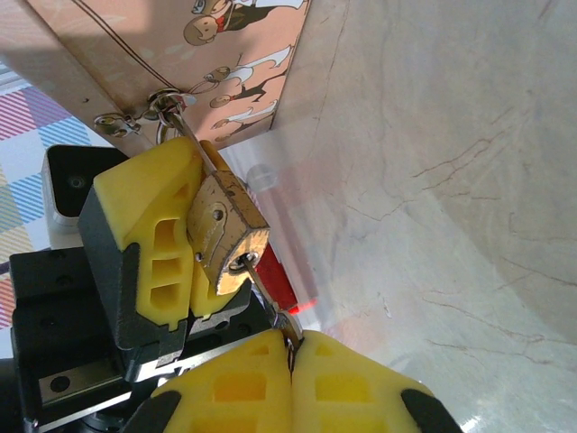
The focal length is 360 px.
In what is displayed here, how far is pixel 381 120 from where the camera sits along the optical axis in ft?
0.339

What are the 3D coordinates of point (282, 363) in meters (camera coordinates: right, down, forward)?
(0.000, 0.030, 0.073)

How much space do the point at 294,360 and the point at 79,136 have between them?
797 mm

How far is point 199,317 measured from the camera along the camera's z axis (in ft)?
0.445

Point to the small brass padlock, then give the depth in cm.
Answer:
(221, 236), 10.4 cm

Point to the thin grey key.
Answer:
[264, 294]

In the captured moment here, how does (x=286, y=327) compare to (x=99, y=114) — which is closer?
(x=286, y=327)

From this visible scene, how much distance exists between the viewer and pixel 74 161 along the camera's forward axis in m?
0.185

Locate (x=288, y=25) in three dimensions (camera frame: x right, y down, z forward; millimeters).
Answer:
(2, -67, 124)

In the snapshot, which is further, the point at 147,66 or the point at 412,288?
the point at 412,288

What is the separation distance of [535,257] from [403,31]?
5.6 centimetres

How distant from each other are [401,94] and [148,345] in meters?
0.113

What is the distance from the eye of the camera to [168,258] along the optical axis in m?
0.115

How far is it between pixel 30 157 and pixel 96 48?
772mm

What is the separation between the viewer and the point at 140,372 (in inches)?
4.95

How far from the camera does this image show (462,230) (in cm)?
8.7

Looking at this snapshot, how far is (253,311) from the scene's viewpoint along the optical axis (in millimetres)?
172

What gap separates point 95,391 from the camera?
131mm

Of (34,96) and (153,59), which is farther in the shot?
(34,96)
